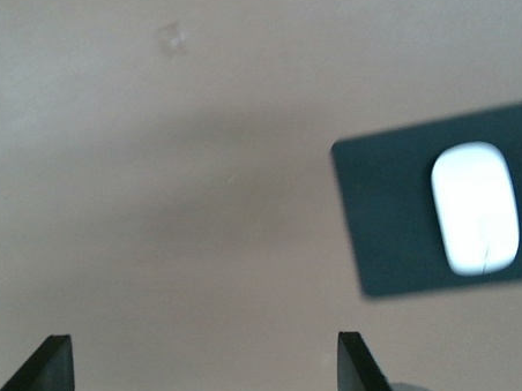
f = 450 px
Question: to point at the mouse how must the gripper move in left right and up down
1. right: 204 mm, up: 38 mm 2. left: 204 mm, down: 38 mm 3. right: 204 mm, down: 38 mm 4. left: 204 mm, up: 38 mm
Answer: 1. right: 204 mm, up: 38 mm

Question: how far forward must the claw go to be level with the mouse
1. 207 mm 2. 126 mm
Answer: 1. 207 mm

